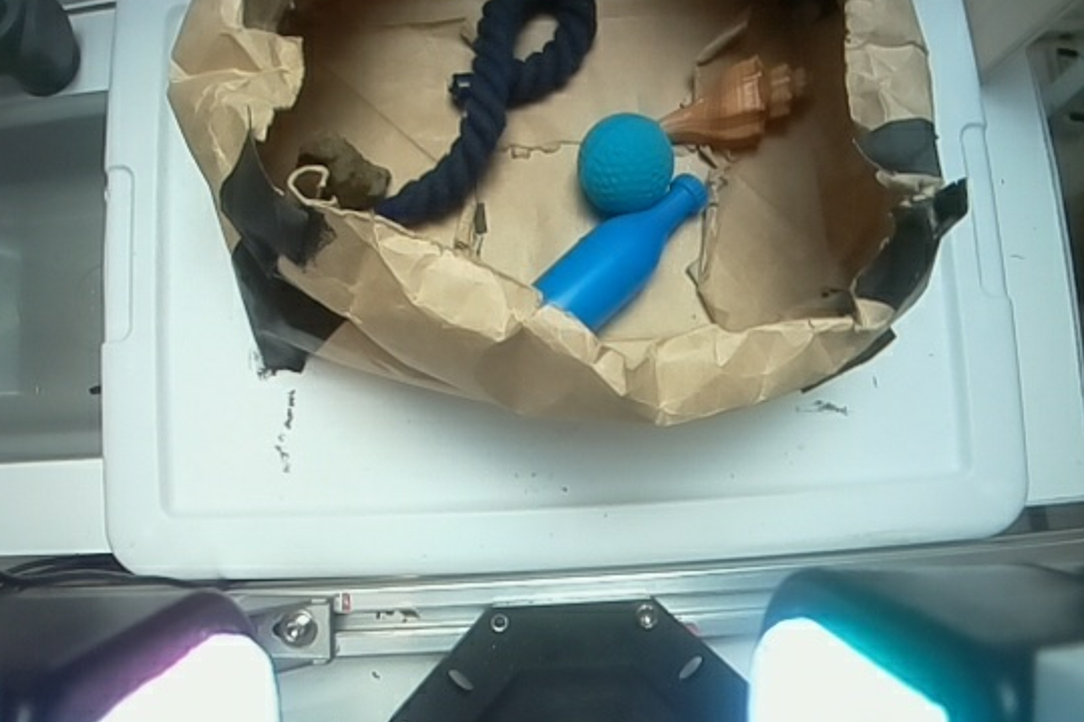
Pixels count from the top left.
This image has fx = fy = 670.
In the comparison between the blue bottle and the brown paper basin, the closer to the camera is the brown paper basin.
In camera coordinates, the teal ball has a depth of 10.8 in.
Edge to edge, the teal ball spans 1.6 in.
Between the blue bottle at [620, 254] and the teal ball at [628, 161], the distance is 1.5 in.
